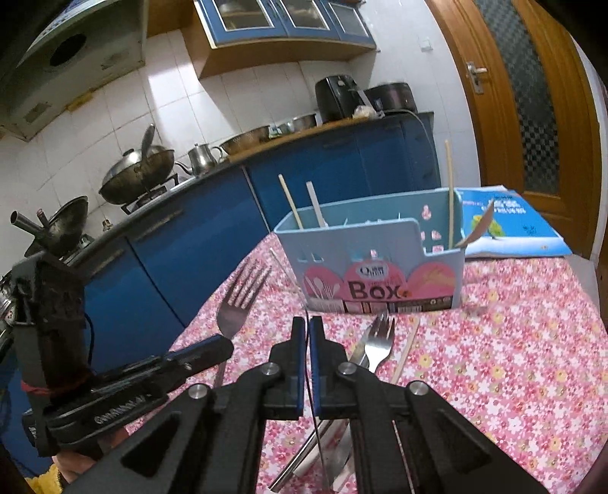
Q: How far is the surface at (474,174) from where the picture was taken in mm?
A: 1096
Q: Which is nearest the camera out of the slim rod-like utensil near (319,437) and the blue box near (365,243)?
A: slim rod-like utensil
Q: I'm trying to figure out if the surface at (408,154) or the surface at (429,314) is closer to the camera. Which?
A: surface at (429,314)
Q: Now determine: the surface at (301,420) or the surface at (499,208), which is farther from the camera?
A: surface at (499,208)
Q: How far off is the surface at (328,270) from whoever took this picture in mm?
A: 239
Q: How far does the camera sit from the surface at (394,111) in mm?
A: 1009
